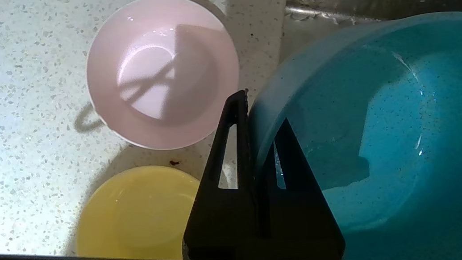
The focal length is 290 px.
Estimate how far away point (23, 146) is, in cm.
24.7
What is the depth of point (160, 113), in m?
0.256
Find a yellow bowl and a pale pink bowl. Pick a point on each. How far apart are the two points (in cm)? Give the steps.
Yellow bowl: pixel (135, 214), depth ≈ 26.9 cm
Pale pink bowl: pixel (163, 58), depth ≈ 25.6 cm
Gap in the image plane ≈ 14.4 cm
Depth gap = 26.9 - 25.6 = 1.3 cm
Distance = √(gap in the image plane² + depth gap²) = √(14.4² + 1.3²) = 14.5 cm
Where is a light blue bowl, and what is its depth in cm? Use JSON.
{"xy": [387, 95], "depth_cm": 14.6}
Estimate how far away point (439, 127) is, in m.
0.148
